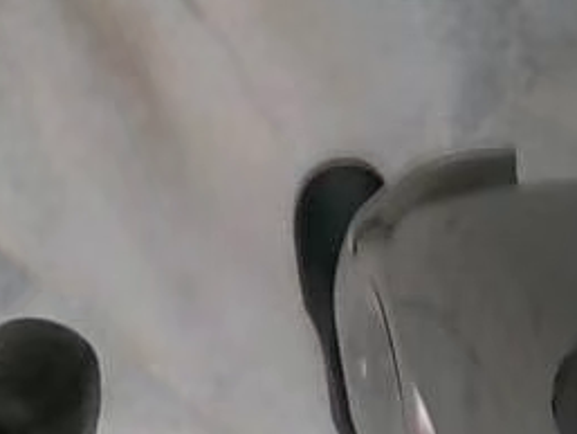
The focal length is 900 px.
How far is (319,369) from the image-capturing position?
0.582m

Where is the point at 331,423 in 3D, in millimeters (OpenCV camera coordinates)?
(29, 136, 583)

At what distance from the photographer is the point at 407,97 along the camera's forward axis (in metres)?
0.576

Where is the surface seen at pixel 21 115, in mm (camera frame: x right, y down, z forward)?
(-167, -62, 570)

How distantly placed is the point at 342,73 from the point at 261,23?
0.191 ft

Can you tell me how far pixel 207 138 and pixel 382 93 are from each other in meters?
0.113

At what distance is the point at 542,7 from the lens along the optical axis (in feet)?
1.889

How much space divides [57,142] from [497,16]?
0.932 ft

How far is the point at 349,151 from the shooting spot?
1.890 ft

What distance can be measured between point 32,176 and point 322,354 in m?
0.217

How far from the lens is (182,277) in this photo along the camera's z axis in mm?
577

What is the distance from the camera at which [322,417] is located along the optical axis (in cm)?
58.3

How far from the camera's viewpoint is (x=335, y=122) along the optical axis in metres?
0.575

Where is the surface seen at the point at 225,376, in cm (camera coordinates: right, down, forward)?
(-4.1, 10.5, 58.0)

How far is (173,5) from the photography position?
0.569m

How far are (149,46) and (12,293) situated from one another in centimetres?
17.9

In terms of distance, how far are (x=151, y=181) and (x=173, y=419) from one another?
0.156 m

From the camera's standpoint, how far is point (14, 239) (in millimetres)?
573
